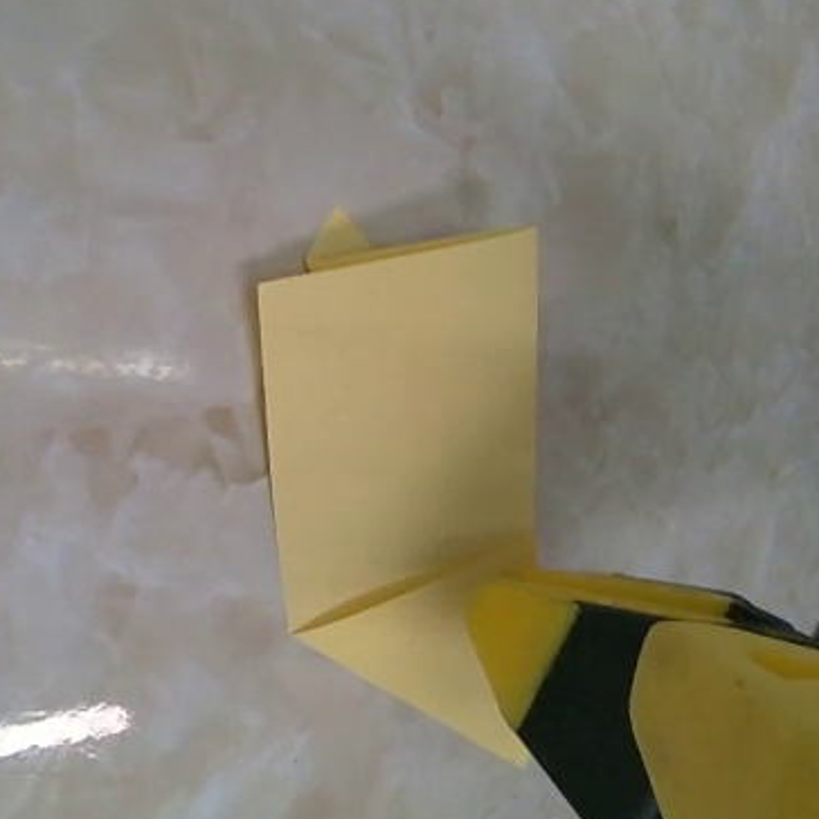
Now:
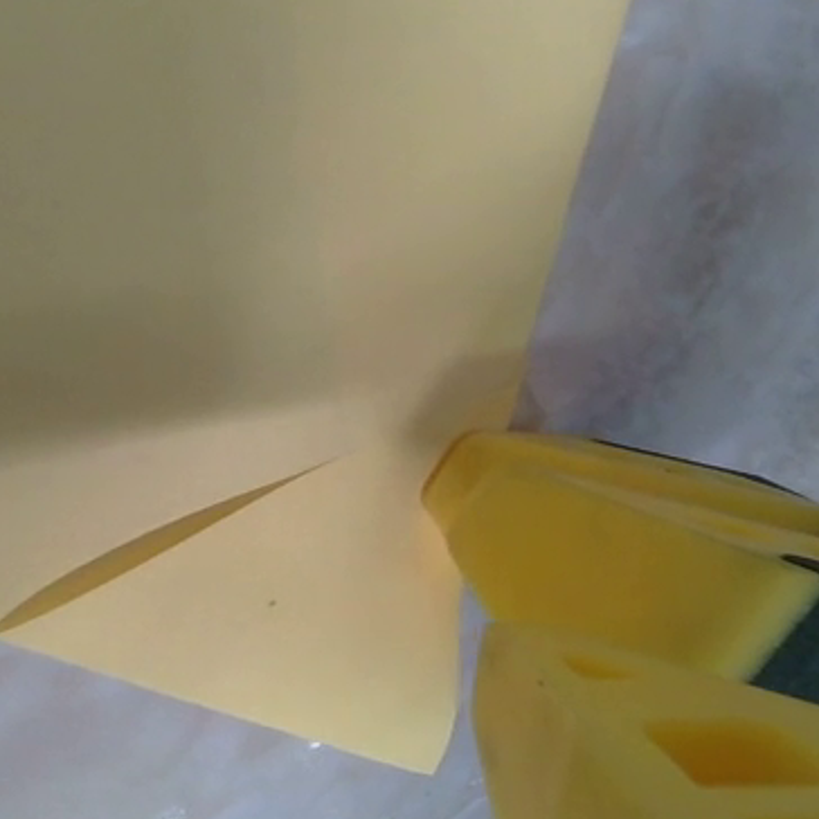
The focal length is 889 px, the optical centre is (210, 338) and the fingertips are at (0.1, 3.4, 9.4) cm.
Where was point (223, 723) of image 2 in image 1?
[385, 689]
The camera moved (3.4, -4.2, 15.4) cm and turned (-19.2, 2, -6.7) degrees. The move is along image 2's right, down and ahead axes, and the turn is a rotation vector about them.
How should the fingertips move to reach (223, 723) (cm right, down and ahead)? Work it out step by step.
In image 1: (385, 689)
Lens distortion: small
Without the rotation = (385, 689) rotated by (19.2, -2, 6.7) degrees = (319, 389)
Shift in y = 389 - 723 = -334 px
Pixels from centre = 389 - 338 = 51 px
Depth = (focal length · move down - pixels from centre · move ahead) / shift = (889 · (-4.2) - 51 · 15.4) / (-334) = (-3733.8 - 785.4) / (-334) = -4519.2 / (-334) = 13.5 cm
Right of the camera = (x - centre x) · depth / focal length = (223 - 210) · 13.5 / 889 = 0.2 cm
Down from the camera = (y - centre y) · depth / focal length = (723 - 338) · 13.5 / 889 = 5.8 cm
Offset = (right, down, depth) - fingertips = (0.2, 5.8, 13.5) - (0.1, 3.4, 9.4) = (0.1, 2.4, 4.1) cm
Between the fingers? no
